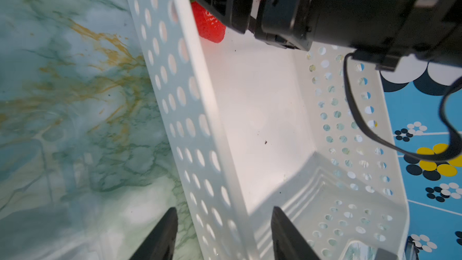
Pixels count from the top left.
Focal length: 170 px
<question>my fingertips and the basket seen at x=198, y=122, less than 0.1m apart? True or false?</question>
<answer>True.</answer>
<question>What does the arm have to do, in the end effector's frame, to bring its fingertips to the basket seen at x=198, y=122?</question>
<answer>0.010m left, 0.051m up, 0.007m forward.</answer>
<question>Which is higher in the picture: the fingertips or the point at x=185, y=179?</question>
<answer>The point at x=185, y=179.</answer>
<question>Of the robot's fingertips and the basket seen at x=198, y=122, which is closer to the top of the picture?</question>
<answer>The basket seen at x=198, y=122.</answer>
